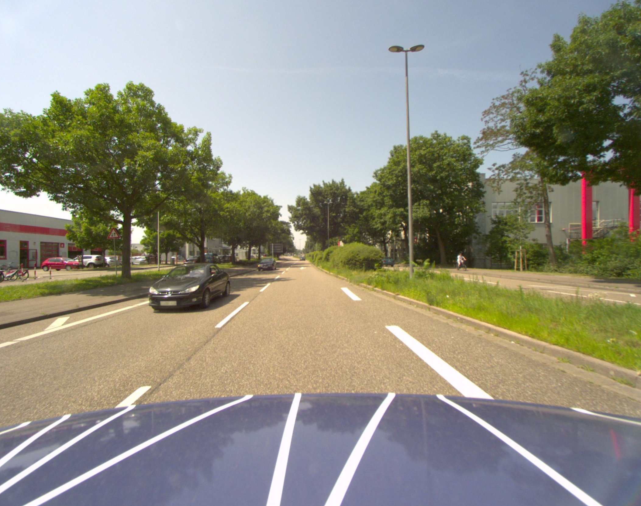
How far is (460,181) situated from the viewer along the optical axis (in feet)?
112

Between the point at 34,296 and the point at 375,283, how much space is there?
1322cm

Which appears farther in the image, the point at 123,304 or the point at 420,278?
the point at 420,278

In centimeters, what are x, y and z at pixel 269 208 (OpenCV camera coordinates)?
(-687, -586, 3594)

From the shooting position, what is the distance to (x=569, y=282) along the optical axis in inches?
660

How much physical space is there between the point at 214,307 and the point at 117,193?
32.3ft

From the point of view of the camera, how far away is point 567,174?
17664 millimetres

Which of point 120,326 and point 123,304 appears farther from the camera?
point 123,304

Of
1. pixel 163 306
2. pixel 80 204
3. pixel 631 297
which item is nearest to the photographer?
pixel 163 306

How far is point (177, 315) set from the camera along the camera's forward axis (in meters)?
7.81

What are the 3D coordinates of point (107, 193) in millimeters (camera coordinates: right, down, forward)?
(-11105, -3096, 13518)

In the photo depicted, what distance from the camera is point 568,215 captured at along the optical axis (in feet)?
142

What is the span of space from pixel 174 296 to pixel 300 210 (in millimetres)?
42788

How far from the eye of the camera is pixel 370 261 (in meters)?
18.1

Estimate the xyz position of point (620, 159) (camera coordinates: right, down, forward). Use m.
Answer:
(13.68, -4.28, 13.97)

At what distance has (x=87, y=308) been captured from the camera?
28.2 feet

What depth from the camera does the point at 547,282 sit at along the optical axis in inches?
670

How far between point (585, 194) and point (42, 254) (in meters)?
73.2

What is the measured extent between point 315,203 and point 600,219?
137 feet

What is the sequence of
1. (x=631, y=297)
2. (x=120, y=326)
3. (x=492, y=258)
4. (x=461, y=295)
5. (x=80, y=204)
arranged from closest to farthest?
1. (x=120, y=326)
2. (x=461, y=295)
3. (x=80, y=204)
4. (x=631, y=297)
5. (x=492, y=258)

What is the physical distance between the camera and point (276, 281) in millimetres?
17419

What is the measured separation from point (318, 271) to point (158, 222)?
46.4 ft

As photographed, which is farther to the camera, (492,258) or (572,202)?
(572,202)
